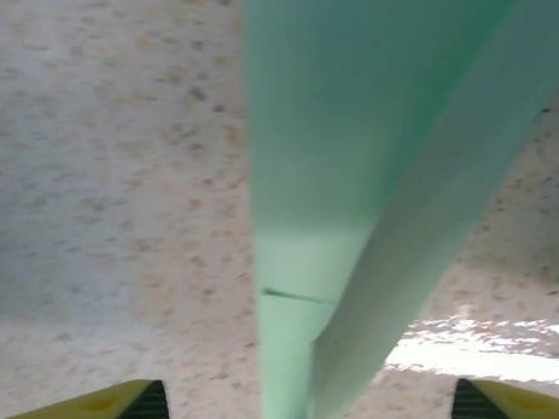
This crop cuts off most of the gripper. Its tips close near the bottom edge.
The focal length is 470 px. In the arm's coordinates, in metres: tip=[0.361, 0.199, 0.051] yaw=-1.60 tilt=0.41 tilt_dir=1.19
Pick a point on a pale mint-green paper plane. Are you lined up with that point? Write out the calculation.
Pale mint-green paper plane: pixel (407, 54)
Spot straight below the gripper: (364, 314)
Error right in the picture ~ 0.007 m
Error up in the picture ~ 0.066 m
Picture right, in the arm's axes = (cos(yaw), sin(yaw)) = (cos(-1.60), sin(-1.60)) = (-0.029, -1.000)
Picture up, in the arm's axes = (-sin(yaw), cos(yaw)) = (1.000, -0.029)
Move = error right * picture right + error up * picture up = 0.007 * (-0.029, -1.000) + 0.066 * (1.000, -0.029) = (0.066, -0.009) m
New position = tip + move = (0.361, 0.199) + (0.066, -0.009) = (0.427, 0.190) m
Length of the move = sqrt(0.066**2 + (-0.009)**2) = 0.067 m
Lined up (within 0.02 m)? 0.067 >= 0.02, so no
